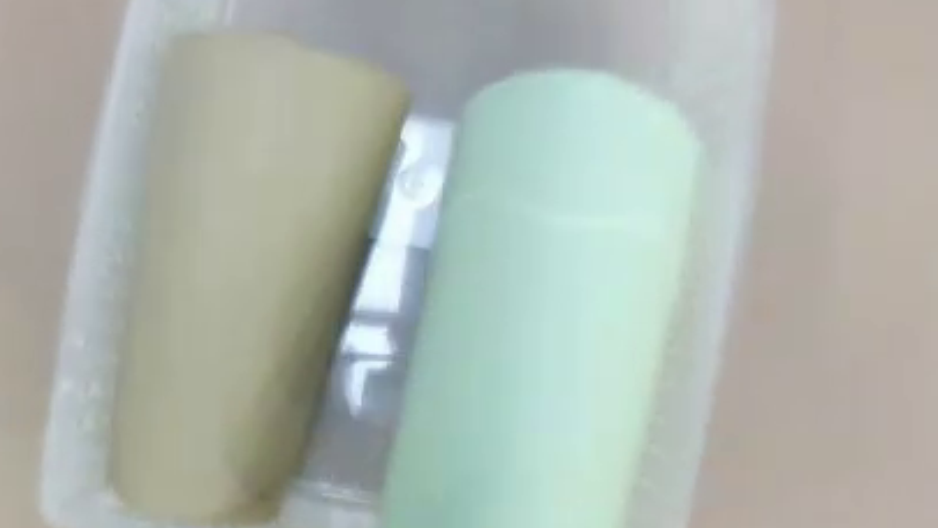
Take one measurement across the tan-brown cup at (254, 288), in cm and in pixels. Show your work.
Actual size ≈ 7.0 cm
Opposite edges: (138, 253), (344, 315)
Size in pixels = √((344 - 138)² + (315 - 253)²) = 215 px
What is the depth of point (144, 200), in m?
0.264
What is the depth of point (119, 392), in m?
0.276
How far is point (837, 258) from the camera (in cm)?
33.6
